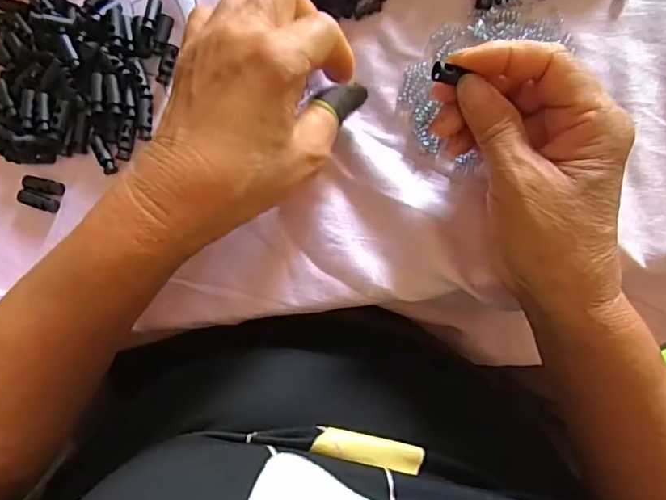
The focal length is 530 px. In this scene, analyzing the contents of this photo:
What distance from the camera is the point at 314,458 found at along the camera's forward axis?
250 mm

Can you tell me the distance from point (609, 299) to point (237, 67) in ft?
0.645

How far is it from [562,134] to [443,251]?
0.087 meters

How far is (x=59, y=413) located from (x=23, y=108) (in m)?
0.187

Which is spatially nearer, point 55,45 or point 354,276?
point 354,276

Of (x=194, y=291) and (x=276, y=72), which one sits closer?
(x=276, y=72)

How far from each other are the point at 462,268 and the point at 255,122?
13.6cm

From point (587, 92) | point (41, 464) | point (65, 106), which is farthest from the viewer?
point (65, 106)

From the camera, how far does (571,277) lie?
0.233 m

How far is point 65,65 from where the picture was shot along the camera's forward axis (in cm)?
33.1

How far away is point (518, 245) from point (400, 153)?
0.099 m

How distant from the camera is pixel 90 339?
26.2 cm

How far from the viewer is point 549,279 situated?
237 millimetres

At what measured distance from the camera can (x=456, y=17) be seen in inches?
12.24

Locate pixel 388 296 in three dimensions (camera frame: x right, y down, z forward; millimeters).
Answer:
(32, 27, 300)

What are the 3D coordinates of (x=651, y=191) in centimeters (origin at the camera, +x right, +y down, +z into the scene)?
(17.3, -3.2, 28.2)

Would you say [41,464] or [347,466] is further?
[41,464]

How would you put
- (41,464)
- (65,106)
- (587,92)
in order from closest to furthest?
(587,92)
(41,464)
(65,106)

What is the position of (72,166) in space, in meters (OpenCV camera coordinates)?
(-0.163, -0.052, 0.342)

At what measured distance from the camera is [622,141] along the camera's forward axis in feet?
0.743

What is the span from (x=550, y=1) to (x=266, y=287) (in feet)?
0.761

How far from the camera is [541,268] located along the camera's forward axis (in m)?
0.238

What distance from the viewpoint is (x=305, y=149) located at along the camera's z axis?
0.258m
